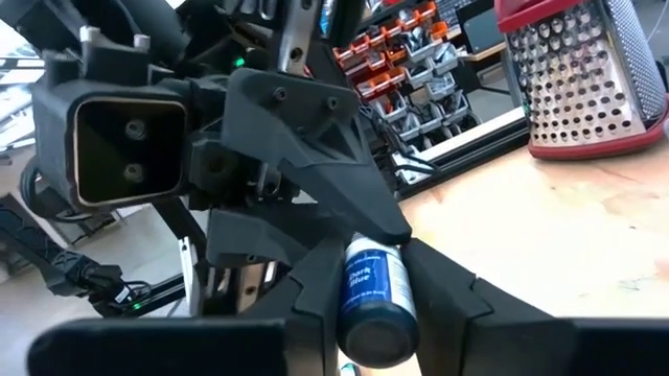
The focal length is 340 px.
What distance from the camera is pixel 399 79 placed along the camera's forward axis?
2.041 meters

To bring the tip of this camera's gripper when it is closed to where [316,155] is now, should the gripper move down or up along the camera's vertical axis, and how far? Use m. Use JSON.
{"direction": "up", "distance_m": 0.031}

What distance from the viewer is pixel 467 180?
21.15 inches

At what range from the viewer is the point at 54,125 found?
0.402 ft

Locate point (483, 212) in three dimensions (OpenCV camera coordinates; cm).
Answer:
(19.3, 2.9, 44.2)

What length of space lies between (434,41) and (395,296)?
210.6 centimetres

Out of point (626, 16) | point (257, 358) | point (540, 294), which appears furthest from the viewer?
point (626, 16)

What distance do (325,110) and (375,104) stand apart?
2.076 m

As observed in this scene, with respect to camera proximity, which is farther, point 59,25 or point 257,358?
point 59,25

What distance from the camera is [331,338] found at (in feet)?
0.228

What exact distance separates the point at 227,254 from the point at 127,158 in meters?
0.057

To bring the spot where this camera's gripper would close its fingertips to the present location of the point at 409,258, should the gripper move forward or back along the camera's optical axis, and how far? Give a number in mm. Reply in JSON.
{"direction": "back", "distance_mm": 20}

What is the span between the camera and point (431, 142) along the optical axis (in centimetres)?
209.2

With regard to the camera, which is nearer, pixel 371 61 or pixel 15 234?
pixel 15 234

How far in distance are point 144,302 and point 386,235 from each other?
28.61 inches

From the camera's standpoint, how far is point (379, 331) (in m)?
0.071

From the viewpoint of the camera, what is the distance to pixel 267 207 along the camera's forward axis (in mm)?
150

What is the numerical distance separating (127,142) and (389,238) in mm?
110

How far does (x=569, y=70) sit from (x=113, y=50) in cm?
45.2

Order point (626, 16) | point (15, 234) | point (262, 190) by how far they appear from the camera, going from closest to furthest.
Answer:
point (262, 190)
point (626, 16)
point (15, 234)

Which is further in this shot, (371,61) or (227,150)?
(371,61)

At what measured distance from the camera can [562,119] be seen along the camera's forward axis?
421 millimetres

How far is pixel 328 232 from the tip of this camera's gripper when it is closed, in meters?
0.029

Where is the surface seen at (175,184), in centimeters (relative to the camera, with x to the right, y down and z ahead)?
(-7.4, -0.3, 15.4)

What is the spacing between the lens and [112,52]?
0.133 m

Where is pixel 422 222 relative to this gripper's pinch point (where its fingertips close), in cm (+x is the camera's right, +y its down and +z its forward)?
(11.5, 2.9, 38.0)

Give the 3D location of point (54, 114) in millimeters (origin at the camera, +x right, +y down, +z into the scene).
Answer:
(-102, -28, 122)
